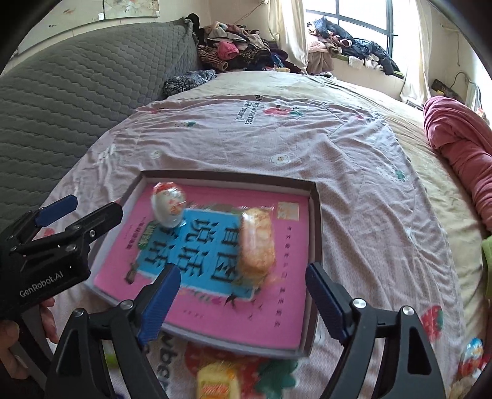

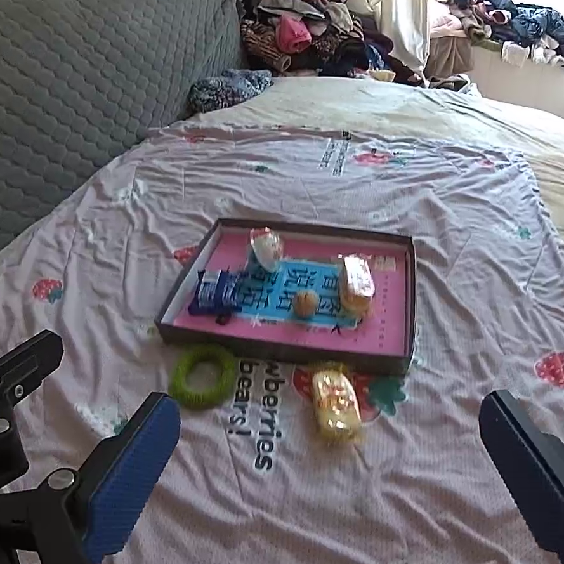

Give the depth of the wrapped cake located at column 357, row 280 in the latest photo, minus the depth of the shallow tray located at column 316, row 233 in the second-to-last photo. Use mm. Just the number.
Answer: 281
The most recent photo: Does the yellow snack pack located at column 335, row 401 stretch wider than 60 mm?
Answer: No
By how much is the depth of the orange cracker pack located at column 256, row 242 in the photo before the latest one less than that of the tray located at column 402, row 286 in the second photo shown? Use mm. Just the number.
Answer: 322
